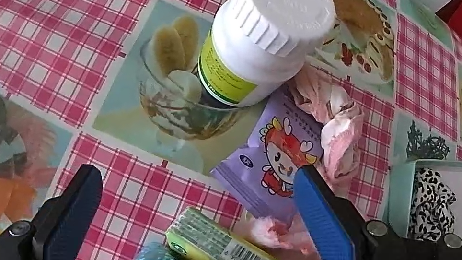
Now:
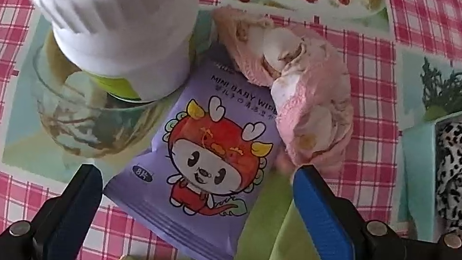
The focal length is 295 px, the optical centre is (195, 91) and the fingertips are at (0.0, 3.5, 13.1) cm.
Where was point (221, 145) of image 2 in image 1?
[291, 151]
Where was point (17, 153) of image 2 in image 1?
[110, 122]
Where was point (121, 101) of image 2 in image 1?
[216, 101]
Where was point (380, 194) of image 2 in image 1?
[371, 206]
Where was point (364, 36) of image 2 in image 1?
[376, 97]
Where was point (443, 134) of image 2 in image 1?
[418, 174]
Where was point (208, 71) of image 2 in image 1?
[281, 99]
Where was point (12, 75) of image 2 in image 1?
[118, 55]
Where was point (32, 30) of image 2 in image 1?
[141, 24]
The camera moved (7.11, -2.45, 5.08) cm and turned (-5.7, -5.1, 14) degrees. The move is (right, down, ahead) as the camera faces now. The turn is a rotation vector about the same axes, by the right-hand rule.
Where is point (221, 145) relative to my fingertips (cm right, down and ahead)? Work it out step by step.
Same point in image 1: (291, 151)
Lens distortion: too large to triangulate
Depth: about 12.7 cm
Right of the camera = (x - centre x) * depth / focal length = (221 - 195) * 12.7 / 295 = 1.1 cm
Down from the camera = (y - centre y) * depth / focal length = (145 - 91) * 12.7 / 295 = 2.3 cm
Offset = (right, down, depth) - fingertips = (1.1, 2.3, 12.7) - (0.0, 3.5, 13.1) = (1.1, -1.2, -0.4) cm
Is that point where the fingertips would close? maybe
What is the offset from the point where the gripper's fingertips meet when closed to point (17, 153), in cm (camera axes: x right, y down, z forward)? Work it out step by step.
Same point in image 1: (110, 122)
Lens distortion: too large to triangulate
Depth: about 15.0 cm
Right of the camera: about -10.6 cm
Down from the camera: about 3.7 cm
Offset = (right, down, depth) - fingertips = (-10.6, 3.7, 15.0) - (0.0, 3.5, 13.1) = (-10.6, 0.2, 1.9) cm
Is that point where the fingertips would close? no
